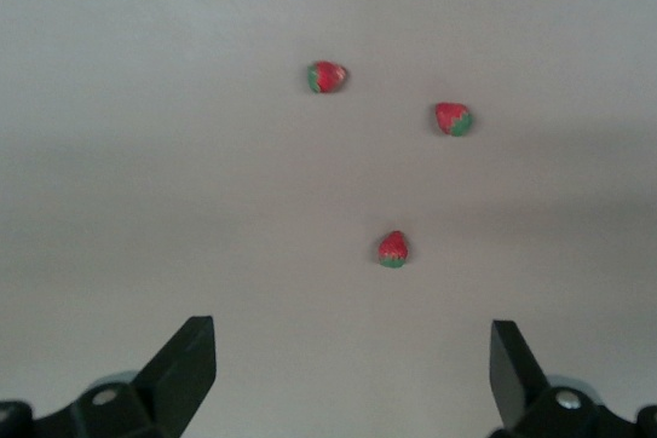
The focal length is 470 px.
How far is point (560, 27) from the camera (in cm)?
45.5
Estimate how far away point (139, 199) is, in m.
0.511
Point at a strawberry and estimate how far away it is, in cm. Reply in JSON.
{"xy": [453, 116], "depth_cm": 45.4}
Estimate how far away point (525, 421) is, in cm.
9.8
